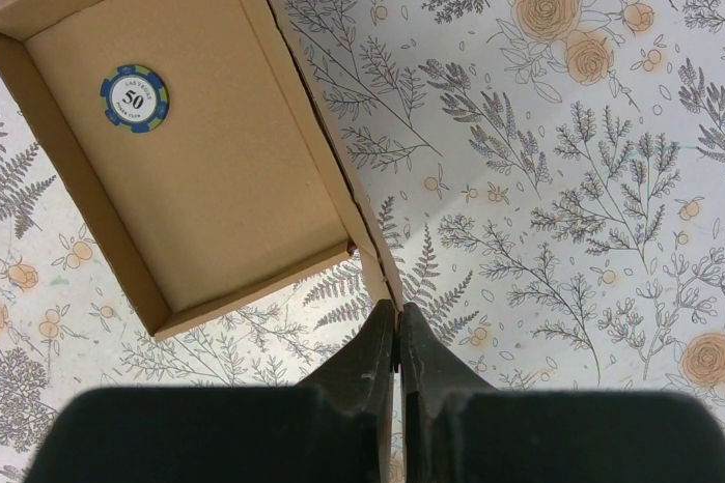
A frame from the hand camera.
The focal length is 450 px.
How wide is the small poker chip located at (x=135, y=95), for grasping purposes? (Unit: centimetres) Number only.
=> 4
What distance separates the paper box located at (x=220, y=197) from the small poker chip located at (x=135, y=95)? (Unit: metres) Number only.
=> 0.08
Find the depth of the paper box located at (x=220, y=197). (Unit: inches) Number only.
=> 11
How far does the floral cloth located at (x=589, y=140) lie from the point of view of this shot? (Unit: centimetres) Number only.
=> 29
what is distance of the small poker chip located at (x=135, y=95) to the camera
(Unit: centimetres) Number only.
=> 27
